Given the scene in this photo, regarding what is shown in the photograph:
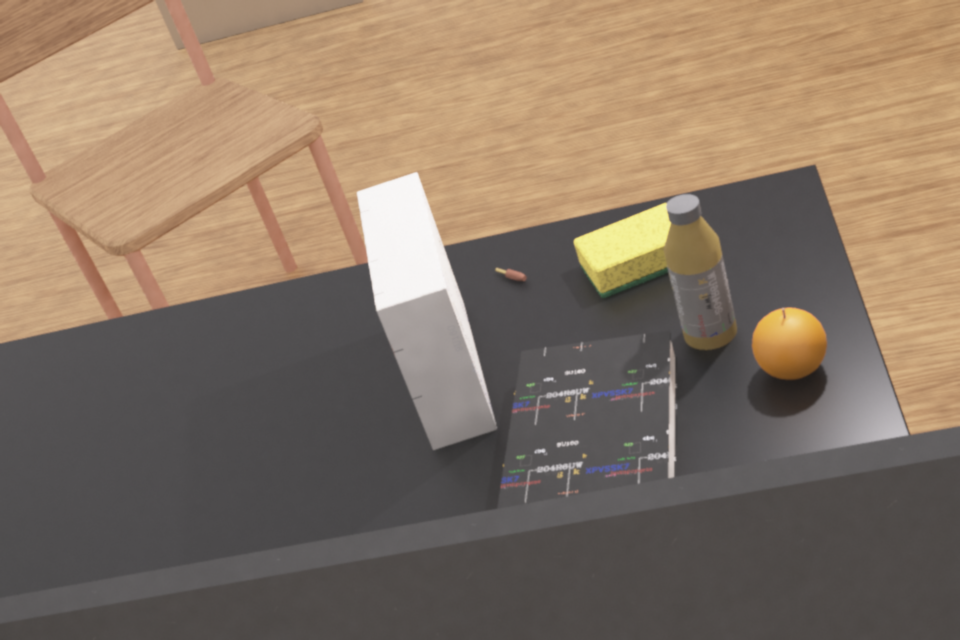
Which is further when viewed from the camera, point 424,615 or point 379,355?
point 379,355

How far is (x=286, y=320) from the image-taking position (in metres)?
1.481

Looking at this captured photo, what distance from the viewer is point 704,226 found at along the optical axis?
1.177 meters

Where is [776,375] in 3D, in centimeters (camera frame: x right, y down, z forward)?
(26.3, 4.9, 115.7)

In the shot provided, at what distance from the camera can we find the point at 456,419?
1215 millimetres

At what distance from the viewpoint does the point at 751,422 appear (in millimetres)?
1144

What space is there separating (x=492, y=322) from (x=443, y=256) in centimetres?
11.3

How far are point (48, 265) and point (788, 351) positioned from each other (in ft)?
7.912

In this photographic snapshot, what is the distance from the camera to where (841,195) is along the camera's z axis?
2479 mm

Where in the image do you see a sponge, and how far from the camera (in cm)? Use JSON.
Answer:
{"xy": [625, 252], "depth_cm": 133.8}

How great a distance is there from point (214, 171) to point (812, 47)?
1458 mm

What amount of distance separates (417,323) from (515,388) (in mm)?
128

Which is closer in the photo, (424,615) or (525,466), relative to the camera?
(424,615)

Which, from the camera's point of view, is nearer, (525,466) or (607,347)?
(525,466)

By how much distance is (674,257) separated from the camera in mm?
1184

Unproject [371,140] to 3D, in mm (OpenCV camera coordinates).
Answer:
(-267, -441, 3206)

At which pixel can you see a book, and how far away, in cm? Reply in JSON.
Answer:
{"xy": [591, 418], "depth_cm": 115.5}

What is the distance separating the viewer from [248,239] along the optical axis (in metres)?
2.981

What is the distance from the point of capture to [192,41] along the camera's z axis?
8.199 feet
